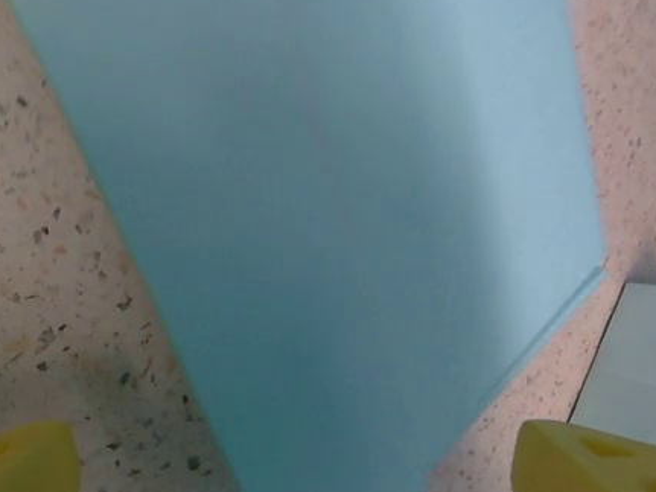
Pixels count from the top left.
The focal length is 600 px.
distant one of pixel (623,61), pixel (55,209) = Pixel (623,61).
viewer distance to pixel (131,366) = 13.3cm.
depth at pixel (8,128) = 11.1cm.
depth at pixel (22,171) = 11.3cm.
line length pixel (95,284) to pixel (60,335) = 1.3cm.
